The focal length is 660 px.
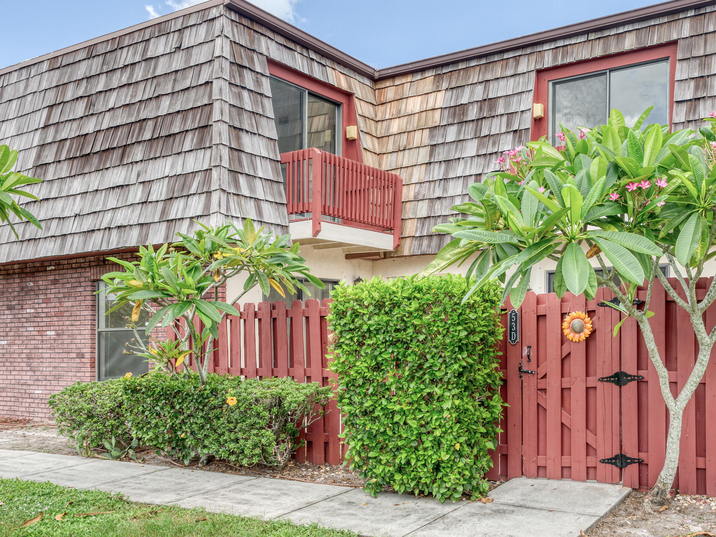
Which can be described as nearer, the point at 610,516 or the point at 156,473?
the point at 610,516

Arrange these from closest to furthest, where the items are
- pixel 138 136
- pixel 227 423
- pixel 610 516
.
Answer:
pixel 610 516
pixel 227 423
pixel 138 136

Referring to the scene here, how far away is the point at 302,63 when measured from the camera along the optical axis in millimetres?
10102

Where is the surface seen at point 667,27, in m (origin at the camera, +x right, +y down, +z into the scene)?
(4.16, -3.24, 8.68)

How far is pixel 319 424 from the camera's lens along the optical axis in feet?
21.4

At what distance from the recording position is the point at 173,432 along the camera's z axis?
6839 mm

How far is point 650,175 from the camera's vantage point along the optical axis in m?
3.77

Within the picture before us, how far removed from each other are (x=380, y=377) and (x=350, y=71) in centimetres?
720

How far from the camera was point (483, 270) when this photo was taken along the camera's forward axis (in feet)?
14.3

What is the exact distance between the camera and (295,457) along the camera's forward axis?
21.8 feet

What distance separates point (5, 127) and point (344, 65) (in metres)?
5.58

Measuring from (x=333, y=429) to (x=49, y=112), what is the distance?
7.41 meters

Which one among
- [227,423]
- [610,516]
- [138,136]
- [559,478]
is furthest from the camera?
[138,136]

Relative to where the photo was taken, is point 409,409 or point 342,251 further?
point 342,251

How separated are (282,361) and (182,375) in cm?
104

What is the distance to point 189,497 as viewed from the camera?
5.41 m

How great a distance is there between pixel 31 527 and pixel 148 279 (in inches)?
94.8

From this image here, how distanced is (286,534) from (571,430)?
95.3 inches

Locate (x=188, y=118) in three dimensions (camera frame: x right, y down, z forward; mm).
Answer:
(-2179, -1939, 8981)

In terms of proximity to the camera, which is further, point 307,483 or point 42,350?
point 42,350

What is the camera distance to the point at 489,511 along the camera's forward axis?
455 cm

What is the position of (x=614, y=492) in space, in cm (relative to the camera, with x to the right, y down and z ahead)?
(191, 168, 476)

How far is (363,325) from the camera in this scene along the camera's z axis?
207 inches
